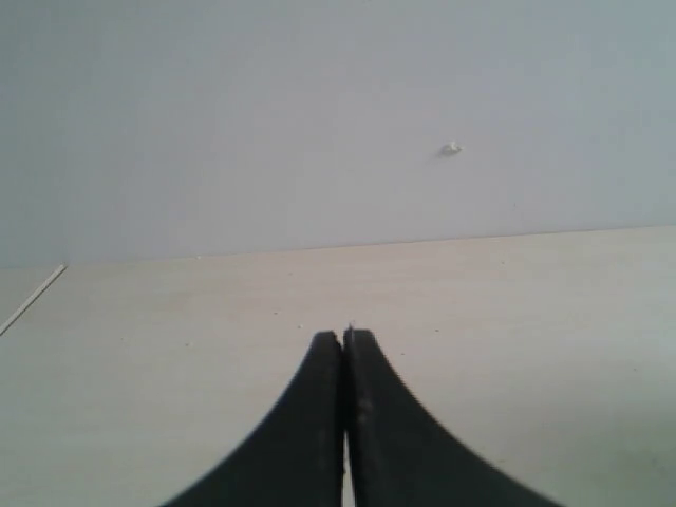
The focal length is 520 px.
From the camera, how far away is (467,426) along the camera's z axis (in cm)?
39.7

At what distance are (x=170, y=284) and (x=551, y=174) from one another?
496 millimetres

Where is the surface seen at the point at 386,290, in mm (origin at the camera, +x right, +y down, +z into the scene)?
(57, 70, 594)

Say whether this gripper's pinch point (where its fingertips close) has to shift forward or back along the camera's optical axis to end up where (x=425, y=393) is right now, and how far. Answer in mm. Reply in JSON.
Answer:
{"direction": "forward", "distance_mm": 314}

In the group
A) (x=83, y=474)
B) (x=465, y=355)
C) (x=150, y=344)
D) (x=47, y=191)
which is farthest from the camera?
(x=47, y=191)

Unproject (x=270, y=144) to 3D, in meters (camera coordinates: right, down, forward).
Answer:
(-0.081, -0.106, 0.642)

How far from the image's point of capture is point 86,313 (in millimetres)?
602

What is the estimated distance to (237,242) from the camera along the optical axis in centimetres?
70.8

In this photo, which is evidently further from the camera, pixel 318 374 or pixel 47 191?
pixel 47 191

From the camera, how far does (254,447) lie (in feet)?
0.239

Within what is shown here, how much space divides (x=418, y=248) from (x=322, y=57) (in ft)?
0.890

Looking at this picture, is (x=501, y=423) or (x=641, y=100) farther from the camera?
(x=641, y=100)

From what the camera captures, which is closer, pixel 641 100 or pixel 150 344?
pixel 150 344

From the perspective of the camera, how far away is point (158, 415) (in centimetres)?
43.5

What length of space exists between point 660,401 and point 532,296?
171mm

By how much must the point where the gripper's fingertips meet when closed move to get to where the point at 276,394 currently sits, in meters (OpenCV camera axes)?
(-0.053, 0.109, 0.328)

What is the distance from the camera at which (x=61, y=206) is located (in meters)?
0.687

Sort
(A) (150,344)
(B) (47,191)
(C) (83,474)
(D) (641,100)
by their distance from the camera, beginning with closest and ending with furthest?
1. (C) (83,474)
2. (A) (150,344)
3. (D) (641,100)
4. (B) (47,191)

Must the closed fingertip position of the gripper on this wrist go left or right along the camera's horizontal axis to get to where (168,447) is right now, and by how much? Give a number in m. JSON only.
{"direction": "left", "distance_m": 0.130}

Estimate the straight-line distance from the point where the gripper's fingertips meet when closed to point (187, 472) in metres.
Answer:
0.315

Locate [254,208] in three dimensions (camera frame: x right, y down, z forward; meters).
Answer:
(-0.108, -0.028, 0.684)

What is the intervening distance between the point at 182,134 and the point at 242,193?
103 mm

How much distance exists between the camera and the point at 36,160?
2.157 ft

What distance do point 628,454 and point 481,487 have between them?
376 mm

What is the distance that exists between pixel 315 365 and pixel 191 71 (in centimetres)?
57.0

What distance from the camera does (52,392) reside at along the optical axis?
1.560 ft

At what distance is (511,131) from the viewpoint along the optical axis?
62.9 cm
